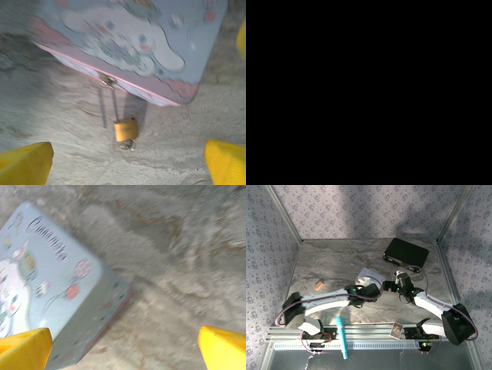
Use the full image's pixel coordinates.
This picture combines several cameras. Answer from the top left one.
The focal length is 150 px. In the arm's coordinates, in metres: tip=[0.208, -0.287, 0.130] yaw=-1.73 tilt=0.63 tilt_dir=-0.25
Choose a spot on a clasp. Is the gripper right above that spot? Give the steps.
Clasp: at (107, 81)
Spot straight below the gripper: (122, 134)
Error right in the picture ≈ -0.018 m
Error up in the picture ≈ 0.063 m
Picture right, in the arm's axes = (cos(yaw), sin(yaw)) = (cos(-1.73), sin(-1.73)) = (-0.159, -0.987)
Picture up, in the arm's axes = (-sin(yaw), cos(yaw)) = (0.987, -0.159)
Move = error right × picture right + error up × picture up = -0.018 × (-0.159, -0.987) + 0.063 × (0.987, -0.159) = (0.065, 0.008) m
New position = tip + move = (0.208, -0.287) + (0.065, 0.008) = (0.273, -0.279) m
Distance to move = √(0.065² + 0.008²) = 0.065 m
Lined up (within 0.02 m)? 0.065 ≥ 0.02, so no
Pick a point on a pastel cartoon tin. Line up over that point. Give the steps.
Pastel cartoon tin: at (127, 38)
Spot straight below the gripper: (122, 134)
Error right in the picture ≈ 0.003 m
Error up in the picture ≈ 0.097 m
Picture right, in the arm's axes = (cos(yaw), sin(yaw)) = (cos(-1.73), sin(-1.73)) = (-0.159, -0.987)
Picture up, in the arm's axes = (-sin(yaw), cos(yaw)) = (0.987, -0.159)
Move = error right × picture right + error up × picture up = 0.003 × (-0.159, -0.987) + 0.097 × (0.987, -0.159) = (0.095, -0.018) m
New position = tip + move = (0.208, -0.287) + (0.095, -0.018) = (0.303, -0.305) m
Distance to move = √(0.095² + (-0.018)²) = 0.097 m
Lined up before moving (within 0.02 m)? 0.097 ≥ 0.02, so no
